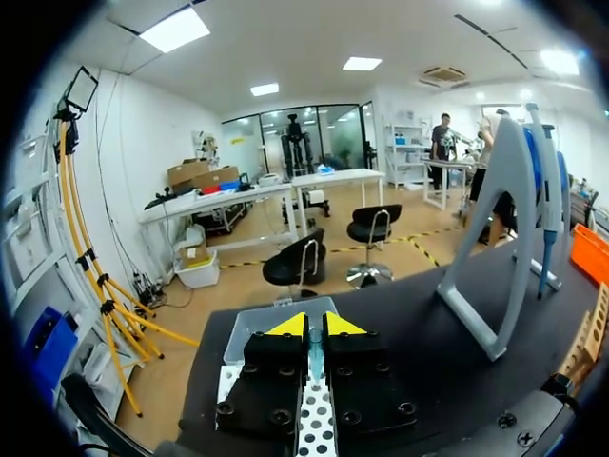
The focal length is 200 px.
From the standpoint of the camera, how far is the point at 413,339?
221 millimetres

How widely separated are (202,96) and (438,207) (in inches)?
194.39

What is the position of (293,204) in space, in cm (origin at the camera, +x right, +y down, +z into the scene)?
(-32.9, -53.5, 313.1)

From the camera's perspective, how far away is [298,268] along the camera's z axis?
40.30 inches

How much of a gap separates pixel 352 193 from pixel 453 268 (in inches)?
158.22

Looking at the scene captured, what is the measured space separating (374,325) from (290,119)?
122.48 inches

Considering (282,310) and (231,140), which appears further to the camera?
(231,140)

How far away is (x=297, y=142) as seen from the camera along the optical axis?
8.841 feet

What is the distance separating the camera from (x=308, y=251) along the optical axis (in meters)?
1.015

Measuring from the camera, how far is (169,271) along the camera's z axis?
1813mm

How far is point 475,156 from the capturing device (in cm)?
193.9

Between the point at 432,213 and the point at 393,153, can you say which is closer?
the point at 432,213

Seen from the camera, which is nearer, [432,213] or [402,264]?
[402,264]

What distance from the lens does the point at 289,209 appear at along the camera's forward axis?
1654 millimetres

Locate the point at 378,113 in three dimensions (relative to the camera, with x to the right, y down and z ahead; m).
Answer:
(1.489, -2.920, 3.924)

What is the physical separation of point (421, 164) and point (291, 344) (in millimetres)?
4852

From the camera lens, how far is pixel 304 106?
4748 mm

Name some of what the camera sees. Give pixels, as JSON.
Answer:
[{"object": "clear tip box", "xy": [248, 329]}]
